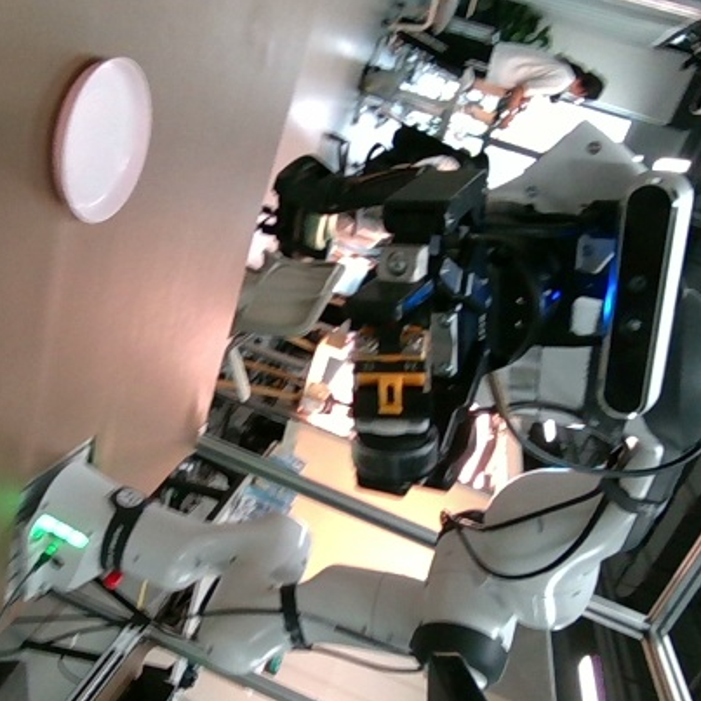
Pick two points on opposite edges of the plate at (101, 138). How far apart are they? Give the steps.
True span ≈ 17.0 cm
Edges: (83, 219), (119, 58)
Span in the image = √((119 − 83)² + (219 − 58)²) = 165 px
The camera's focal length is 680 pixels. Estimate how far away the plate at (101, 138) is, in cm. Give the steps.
Distance from the camera = focal length × true span ÷ span in the image = 680 × 17.0 ÷ 165 = 70.1 cm
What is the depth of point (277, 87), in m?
1.24
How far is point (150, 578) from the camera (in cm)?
94.6
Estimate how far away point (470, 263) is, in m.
0.33
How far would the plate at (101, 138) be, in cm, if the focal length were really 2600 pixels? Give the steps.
Distance from the camera = focal length × true span ÷ span in the image = 2600 × 17.0 ÷ 165 = 267.9 cm
